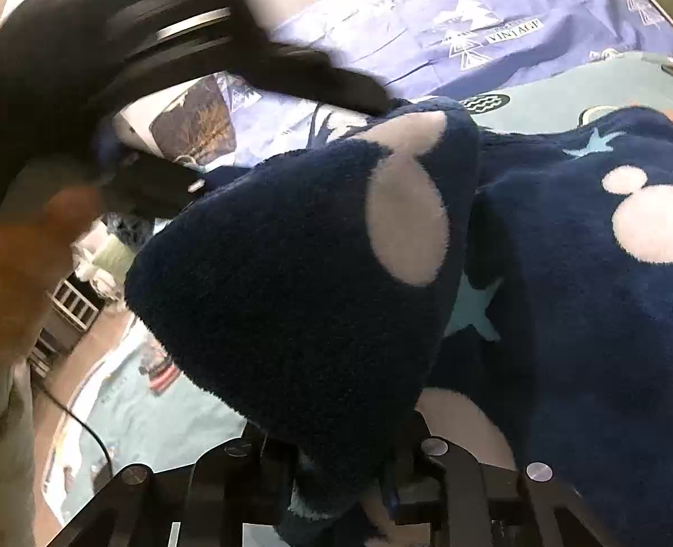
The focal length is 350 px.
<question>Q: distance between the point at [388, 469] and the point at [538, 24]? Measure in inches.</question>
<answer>~40.6 in</answer>
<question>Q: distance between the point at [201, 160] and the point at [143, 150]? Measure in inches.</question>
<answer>~56.5 in</answer>
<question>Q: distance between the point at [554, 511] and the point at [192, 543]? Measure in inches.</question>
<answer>~2.9 in</answer>
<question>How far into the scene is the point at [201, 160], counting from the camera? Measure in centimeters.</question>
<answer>~137.3 cm</answer>
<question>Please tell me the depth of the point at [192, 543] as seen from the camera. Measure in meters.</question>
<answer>~0.045 m</answer>
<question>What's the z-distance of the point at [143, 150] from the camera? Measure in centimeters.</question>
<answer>~10.8 cm</answer>
